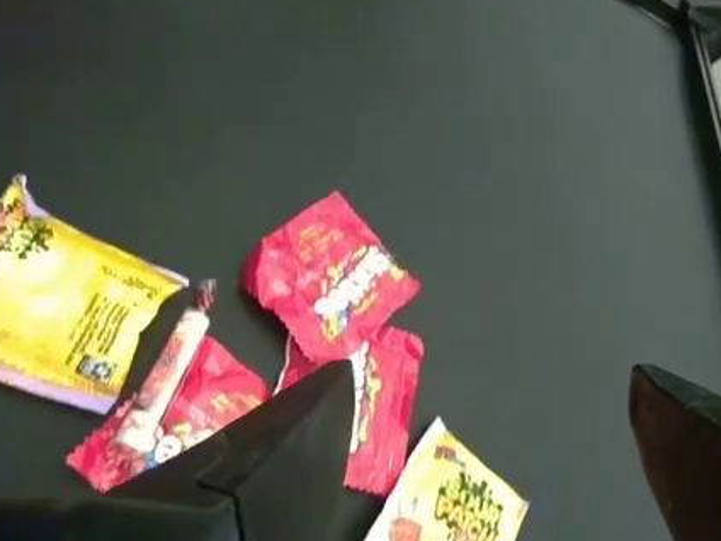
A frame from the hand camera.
Were the photo reflected across its vertical midline, where would the yellow Sour Patch packet seen at (41, 312) end up, right or left?
[A] left
[B] right
[B] right
A tight bounding box around the yellow Sour Patch packet seen at (41, 312) must grow to also include the red packet seen at (325, 278). Which side edge has to be pushed outward, the right or left one?
[A] left
[B] right
[B] right
